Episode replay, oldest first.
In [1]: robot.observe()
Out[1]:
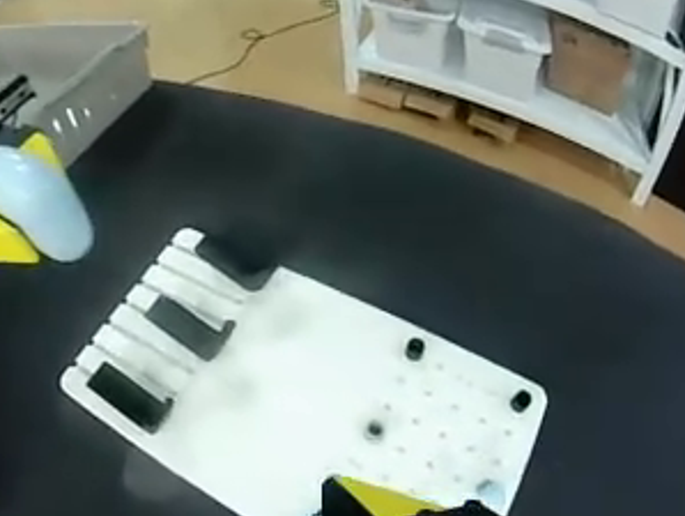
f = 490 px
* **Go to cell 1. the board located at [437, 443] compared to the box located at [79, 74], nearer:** The board
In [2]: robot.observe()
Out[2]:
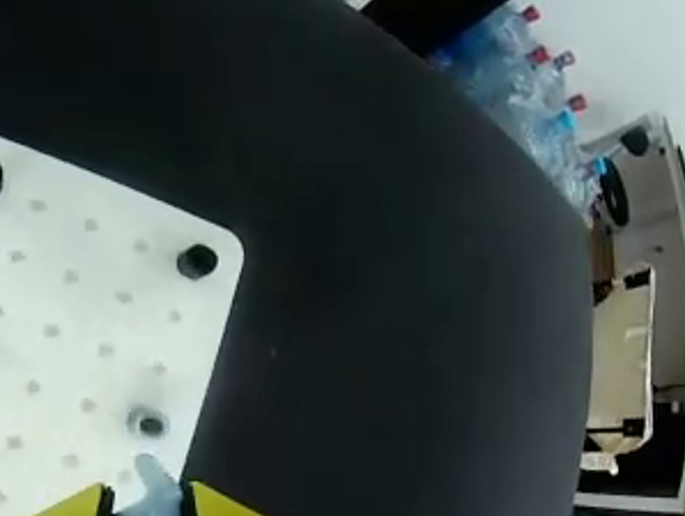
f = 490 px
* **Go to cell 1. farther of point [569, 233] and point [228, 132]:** Point [228, 132]
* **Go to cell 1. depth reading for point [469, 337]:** 0.329 m
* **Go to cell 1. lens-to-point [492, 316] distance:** 0.339 m
